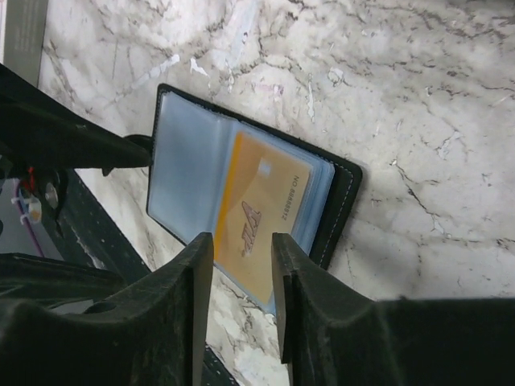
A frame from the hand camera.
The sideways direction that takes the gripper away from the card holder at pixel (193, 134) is right.
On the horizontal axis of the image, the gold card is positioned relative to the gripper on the right.
